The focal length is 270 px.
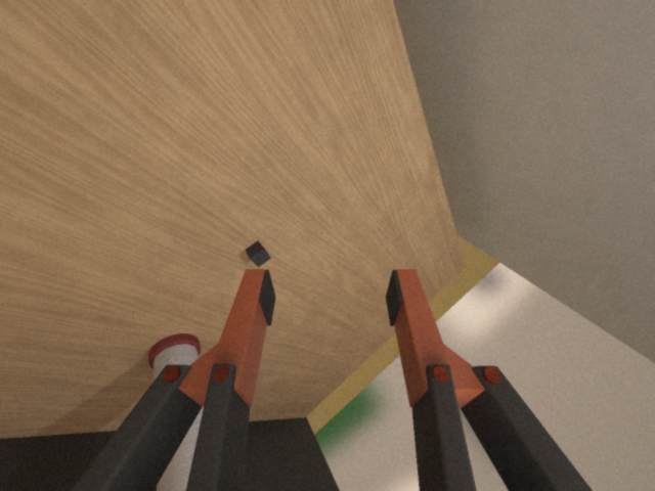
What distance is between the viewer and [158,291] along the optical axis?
1.455ft

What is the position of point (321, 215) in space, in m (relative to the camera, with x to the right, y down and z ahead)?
(-0.011, -0.060, 0.532)

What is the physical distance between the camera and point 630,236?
488 millimetres

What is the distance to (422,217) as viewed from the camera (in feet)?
2.36

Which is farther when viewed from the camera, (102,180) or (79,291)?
(79,291)

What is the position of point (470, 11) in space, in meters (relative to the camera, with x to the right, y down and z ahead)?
(0.217, -0.356, 0.405)

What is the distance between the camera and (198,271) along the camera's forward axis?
0.46 m

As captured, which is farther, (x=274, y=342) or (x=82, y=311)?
(x=274, y=342)

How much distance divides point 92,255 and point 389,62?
0.52 m

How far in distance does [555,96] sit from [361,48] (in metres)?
0.30

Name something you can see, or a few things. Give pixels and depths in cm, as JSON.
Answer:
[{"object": "block", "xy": [257, 254], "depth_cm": 46.8}]

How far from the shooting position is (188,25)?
28.2 centimetres

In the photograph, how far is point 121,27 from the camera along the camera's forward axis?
0.26 m

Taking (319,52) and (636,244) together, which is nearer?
(319,52)

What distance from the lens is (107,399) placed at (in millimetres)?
524

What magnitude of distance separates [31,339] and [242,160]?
400 millimetres

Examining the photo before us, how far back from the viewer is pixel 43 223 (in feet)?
1.04

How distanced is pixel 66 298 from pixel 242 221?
10.38 inches
